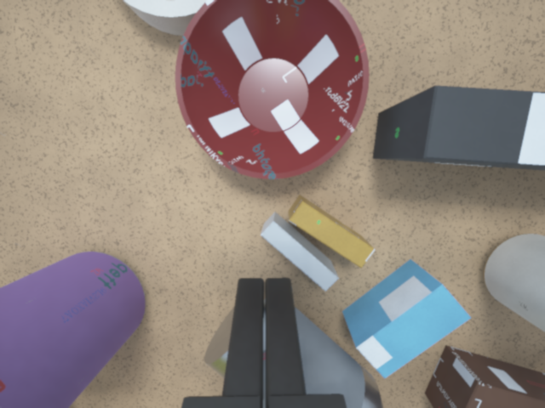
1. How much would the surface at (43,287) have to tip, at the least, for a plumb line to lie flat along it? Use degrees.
Approx. 0 degrees
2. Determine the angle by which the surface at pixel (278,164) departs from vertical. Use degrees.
Approx. 35 degrees
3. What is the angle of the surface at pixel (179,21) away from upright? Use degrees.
Approx. 0 degrees
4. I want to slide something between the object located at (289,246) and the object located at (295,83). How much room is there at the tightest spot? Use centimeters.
Approx. 2.6 centimetres
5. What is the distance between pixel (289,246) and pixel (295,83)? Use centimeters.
Approx. 10.1 centimetres
